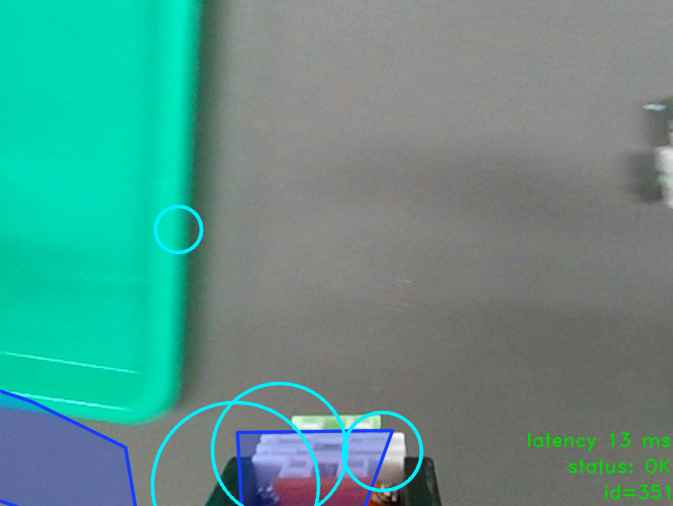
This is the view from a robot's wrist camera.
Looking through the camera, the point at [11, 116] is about 380 millimeters away.
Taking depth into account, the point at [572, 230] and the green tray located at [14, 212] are 351 millimeters apart.
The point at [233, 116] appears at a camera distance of 372 millimeters.
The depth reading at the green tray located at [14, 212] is 403 millimeters.
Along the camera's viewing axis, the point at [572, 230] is 386 millimeters out.
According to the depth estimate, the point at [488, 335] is 416 millimeters from the camera.
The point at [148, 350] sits 419 millimeters from the camera.
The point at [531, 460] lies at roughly 454 millimeters from the camera.
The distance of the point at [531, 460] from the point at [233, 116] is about 324 millimeters.
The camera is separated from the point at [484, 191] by 380 millimeters.
